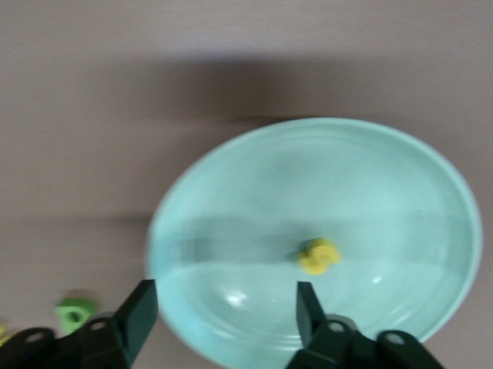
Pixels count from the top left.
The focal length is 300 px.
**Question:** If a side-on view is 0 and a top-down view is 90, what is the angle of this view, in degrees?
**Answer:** 66 deg

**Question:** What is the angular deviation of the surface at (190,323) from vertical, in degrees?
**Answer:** 40 deg

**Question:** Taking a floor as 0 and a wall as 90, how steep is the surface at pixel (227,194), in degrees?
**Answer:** 10 deg

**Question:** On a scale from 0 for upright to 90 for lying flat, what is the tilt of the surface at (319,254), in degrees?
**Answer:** 80 deg

